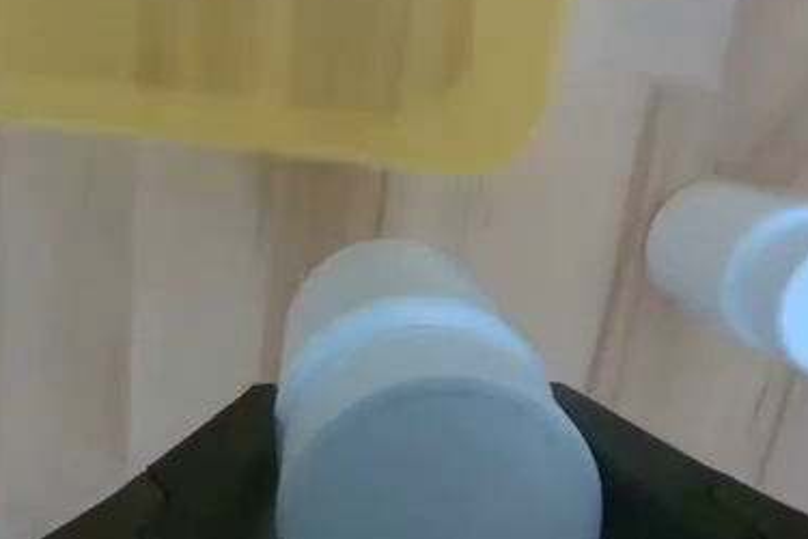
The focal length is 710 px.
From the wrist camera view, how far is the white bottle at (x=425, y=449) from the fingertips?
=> 32 millimetres
